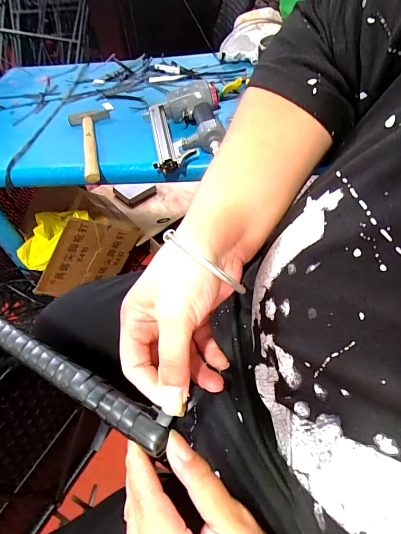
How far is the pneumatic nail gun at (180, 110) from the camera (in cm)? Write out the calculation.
Edge pixels: (173, 90), (173, 172)
Physical size parallel to the image plane ≈ 16.6 cm
Size in the image = 172 − 90 = 82 px
Focal length ≈ 300 px
Distance from the camera = focal length × physical size ÷ size in the image = 300 × 16.6 ÷ 82 = 60.7 cm
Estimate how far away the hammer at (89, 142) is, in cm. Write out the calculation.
Edge pixels: (78, 113), (98, 182)
Physical size parallel to the image plane ≈ 15.6 cm
Size in the image = √((98 − 78)² + (182 − 113)²) = 72 px
Distance from the camera = focal length × physical size ÷ size in the image = 300 × 15.6 ÷ 72 = 65.0 cm
